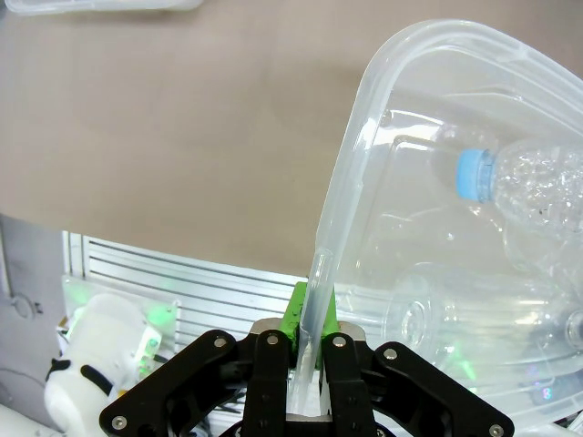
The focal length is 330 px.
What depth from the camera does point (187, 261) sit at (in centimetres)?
53.6

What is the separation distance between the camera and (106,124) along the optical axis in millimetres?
311

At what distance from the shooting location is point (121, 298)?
54.2cm

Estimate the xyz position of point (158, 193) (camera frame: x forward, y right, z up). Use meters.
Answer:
(0.343, -0.146, 0.033)

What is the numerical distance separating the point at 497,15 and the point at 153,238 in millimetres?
495

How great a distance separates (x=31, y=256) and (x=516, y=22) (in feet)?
6.28

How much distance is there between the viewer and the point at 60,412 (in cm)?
31.8

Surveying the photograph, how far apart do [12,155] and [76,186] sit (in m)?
0.12

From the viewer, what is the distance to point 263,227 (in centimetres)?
36.4

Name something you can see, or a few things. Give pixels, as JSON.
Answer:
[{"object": "blue cap", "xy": [473, 175]}]

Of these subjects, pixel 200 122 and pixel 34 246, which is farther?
pixel 34 246

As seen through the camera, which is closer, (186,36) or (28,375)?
(186,36)

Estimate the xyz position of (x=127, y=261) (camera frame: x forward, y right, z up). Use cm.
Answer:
(53.1, -28.8, -6.8)

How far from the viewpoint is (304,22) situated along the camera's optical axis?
0.29m

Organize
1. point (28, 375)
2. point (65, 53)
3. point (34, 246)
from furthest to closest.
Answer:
point (28, 375) > point (34, 246) > point (65, 53)

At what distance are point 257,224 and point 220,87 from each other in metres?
0.15

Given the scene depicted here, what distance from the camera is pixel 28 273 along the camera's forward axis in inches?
51.73

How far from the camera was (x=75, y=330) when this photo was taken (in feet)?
1.52
